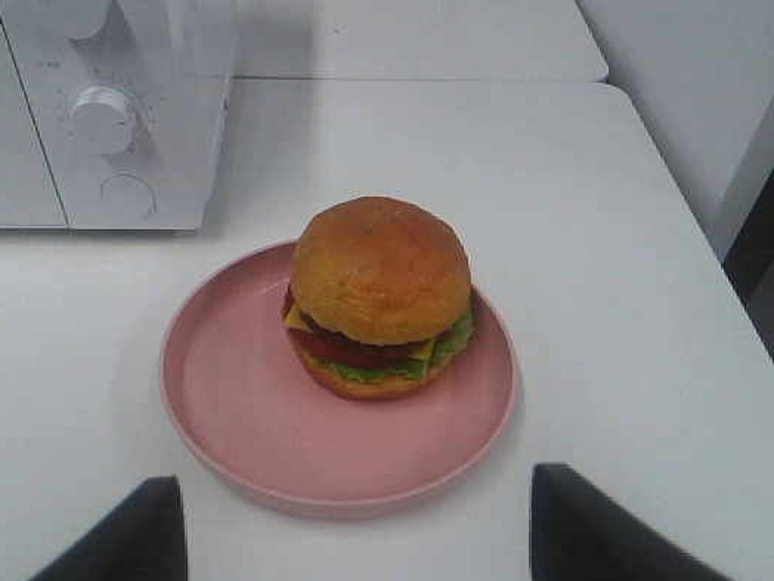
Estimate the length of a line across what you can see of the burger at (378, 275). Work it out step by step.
Physical size ≈ 11.5 cm
Edge pixels: (378, 197), (378, 398)
Apparent size = 398 - 197 = 201 px
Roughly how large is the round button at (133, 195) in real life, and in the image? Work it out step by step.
Physical size ≈ 3.6 cm
Edge pixels: (101, 195), (154, 195)
Apparent size = 154 - 101 = 53 px
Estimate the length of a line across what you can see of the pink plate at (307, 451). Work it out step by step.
Physical size ≈ 20.0 cm
Edge pixels: (164, 342), (497, 434)
Apparent size = √((497 - 164)² + (434 - 342)²) = 345 px
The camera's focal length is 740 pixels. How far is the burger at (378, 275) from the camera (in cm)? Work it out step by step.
Depth = focal length · physical size / apparent size = 740 · 11.5 / 201 = 42.3 cm
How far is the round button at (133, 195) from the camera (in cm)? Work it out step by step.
Depth = focal length · physical size / apparent size = 740 · 3.6 / 53 = 50.3 cm
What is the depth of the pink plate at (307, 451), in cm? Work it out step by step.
Depth = focal length · physical size / apparent size = 740 · 20.0 / 345 = 42.9 cm
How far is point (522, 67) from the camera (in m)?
0.731
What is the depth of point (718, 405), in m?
0.454
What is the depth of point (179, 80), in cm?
44.4
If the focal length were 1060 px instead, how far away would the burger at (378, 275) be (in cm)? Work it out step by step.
Depth = focal length · physical size / apparent size = 1060 · 11.5 / 201 = 60.6 cm
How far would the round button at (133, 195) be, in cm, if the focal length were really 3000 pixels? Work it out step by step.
Depth = focal length · physical size / apparent size = 3000 · 3.6 / 53 = 203.8 cm
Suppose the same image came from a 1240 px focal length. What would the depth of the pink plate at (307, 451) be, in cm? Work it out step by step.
Depth = focal length · physical size / apparent size = 1240 · 20.0 / 345 = 71.9 cm
